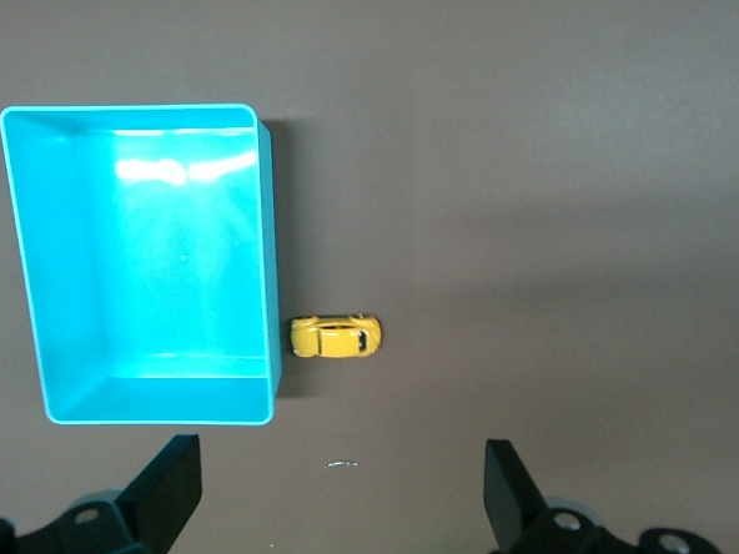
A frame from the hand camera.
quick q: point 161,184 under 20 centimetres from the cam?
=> no
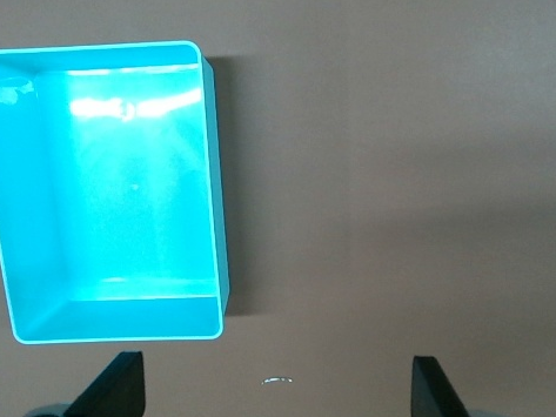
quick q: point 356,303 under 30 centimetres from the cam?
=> no
